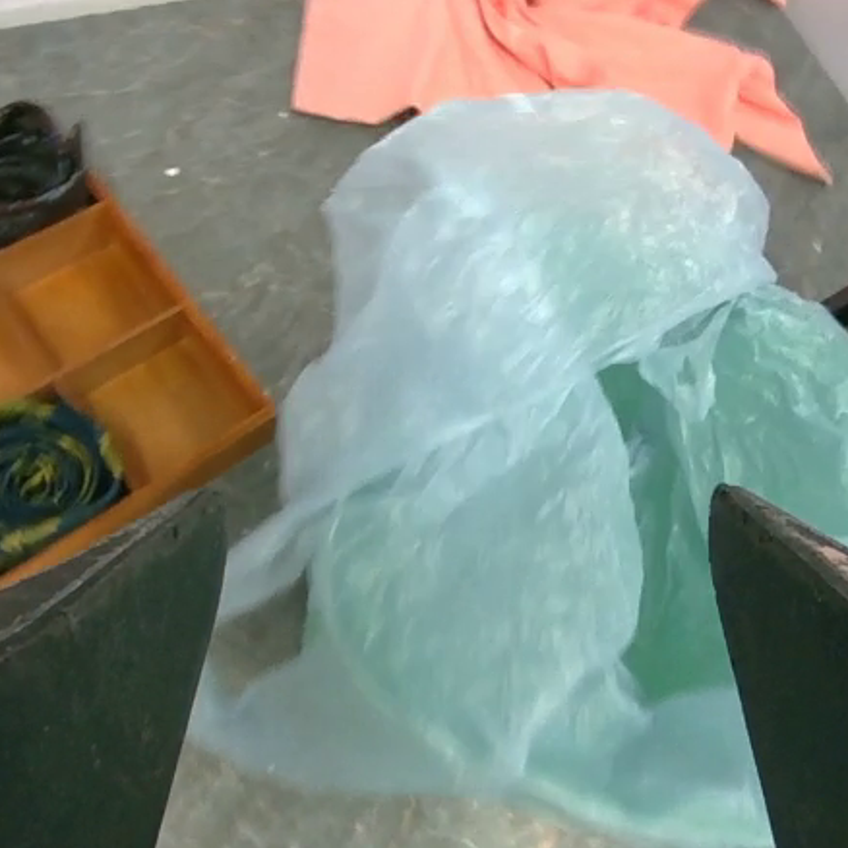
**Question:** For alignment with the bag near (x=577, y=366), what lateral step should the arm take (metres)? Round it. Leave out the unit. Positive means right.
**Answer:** +0.04

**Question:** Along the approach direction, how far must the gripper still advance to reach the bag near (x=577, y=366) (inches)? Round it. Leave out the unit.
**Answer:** 4

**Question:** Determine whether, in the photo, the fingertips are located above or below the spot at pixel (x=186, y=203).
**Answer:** below

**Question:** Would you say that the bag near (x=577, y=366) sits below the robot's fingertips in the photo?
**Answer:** no

